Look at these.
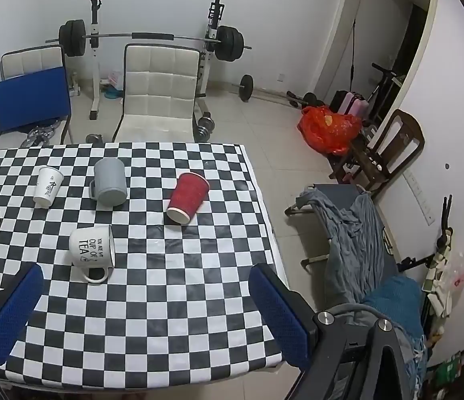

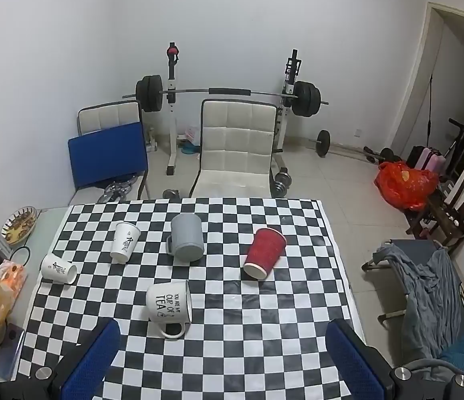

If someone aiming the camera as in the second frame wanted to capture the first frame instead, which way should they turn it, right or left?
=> right
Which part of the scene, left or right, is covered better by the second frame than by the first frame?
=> left
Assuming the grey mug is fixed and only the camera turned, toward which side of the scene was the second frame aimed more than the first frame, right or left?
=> left
